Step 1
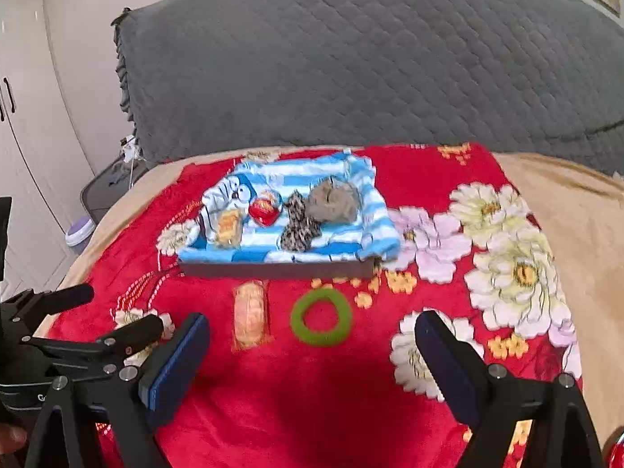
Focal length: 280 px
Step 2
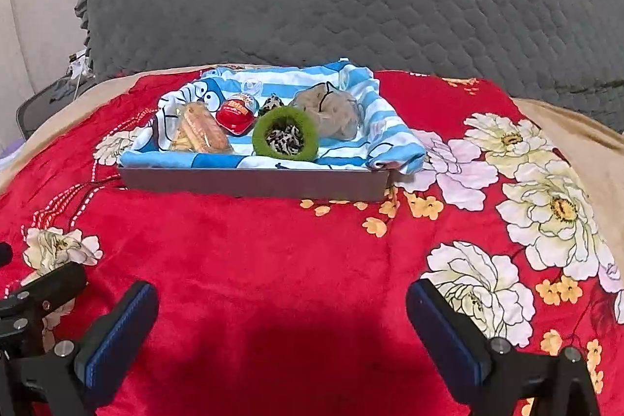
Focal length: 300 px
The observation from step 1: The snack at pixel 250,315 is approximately 41 mm in width.
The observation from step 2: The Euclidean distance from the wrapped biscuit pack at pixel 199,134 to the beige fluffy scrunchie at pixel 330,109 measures 157 mm.
